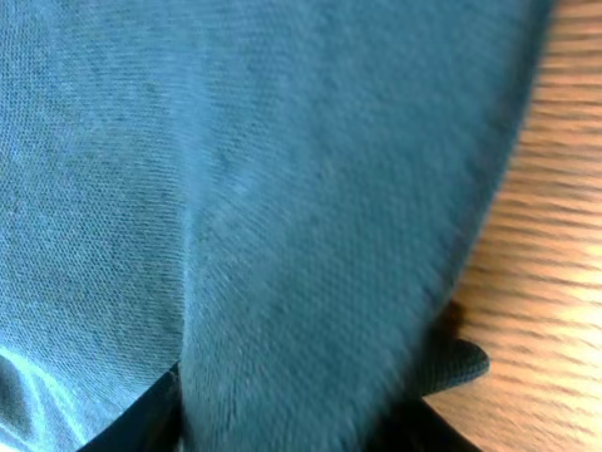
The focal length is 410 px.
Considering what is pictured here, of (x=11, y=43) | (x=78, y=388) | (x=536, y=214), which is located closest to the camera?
(x=536, y=214)

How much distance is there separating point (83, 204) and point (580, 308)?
0.11 m

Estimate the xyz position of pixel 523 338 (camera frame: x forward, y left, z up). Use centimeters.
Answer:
(7.9, -4.3, -2.2)

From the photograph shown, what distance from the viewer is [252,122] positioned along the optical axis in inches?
2.97

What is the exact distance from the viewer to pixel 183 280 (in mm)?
90

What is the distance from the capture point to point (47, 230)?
0.329 feet

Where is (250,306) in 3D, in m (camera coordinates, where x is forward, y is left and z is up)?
(0.075, 0.009, -0.015)

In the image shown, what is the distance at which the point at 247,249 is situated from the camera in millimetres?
77

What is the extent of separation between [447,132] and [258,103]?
0.03m

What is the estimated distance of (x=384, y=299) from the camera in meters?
0.07

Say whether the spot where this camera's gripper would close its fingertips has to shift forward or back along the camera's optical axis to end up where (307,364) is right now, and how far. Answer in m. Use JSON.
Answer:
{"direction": "back", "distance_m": 0.025}

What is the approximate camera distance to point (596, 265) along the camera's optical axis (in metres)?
0.07

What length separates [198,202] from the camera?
0.09 meters

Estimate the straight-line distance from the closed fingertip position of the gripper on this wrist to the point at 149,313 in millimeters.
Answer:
36

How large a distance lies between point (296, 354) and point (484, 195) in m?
0.04

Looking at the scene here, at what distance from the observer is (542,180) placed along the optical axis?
66mm

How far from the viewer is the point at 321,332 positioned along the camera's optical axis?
0.230ft

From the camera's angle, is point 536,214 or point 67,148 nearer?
point 536,214

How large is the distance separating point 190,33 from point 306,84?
2.6 centimetres

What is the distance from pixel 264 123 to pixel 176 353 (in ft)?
0.19

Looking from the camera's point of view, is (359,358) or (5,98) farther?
(5,98)

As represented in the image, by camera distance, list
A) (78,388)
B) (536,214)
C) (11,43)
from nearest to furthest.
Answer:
(536,214) → (11,43) → (78,388)

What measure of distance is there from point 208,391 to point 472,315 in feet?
0.17

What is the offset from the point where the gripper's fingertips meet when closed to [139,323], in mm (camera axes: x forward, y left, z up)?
(3, 36, 11)

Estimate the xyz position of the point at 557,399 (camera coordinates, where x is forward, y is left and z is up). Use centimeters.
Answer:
(8.2, -5.1, -3.4)

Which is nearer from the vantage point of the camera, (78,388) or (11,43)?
(11,43)

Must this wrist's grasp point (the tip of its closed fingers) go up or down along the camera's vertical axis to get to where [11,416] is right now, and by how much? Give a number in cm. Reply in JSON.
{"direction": "down", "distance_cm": 4.1}
